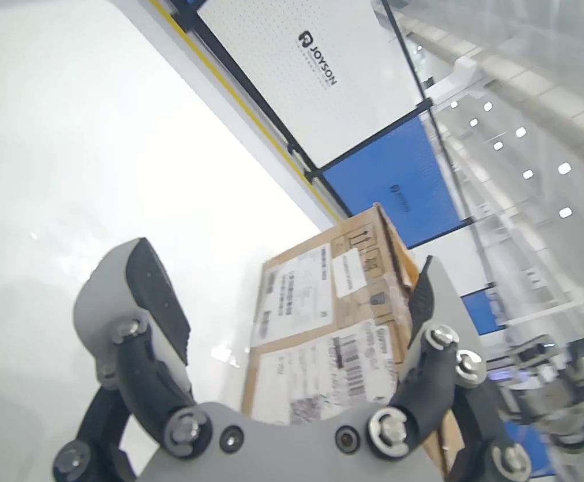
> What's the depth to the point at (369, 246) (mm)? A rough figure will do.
264 millimeters.
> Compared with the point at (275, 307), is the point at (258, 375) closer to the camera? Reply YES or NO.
YES.
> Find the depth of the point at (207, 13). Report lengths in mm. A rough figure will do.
1778 millimeters.
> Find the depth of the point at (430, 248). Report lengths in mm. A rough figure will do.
3144 millimeters.
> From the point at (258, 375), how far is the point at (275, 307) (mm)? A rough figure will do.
70 millimeters.
